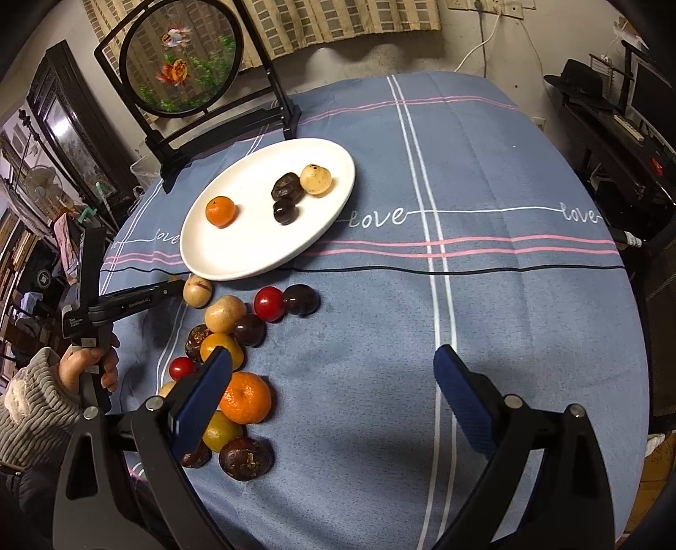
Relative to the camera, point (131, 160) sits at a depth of 117.8 cm.
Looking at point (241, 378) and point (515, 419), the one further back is point (241, 378).
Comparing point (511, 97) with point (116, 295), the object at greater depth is point (511, 97).
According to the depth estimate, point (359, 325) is 22.0 cm from the camera.
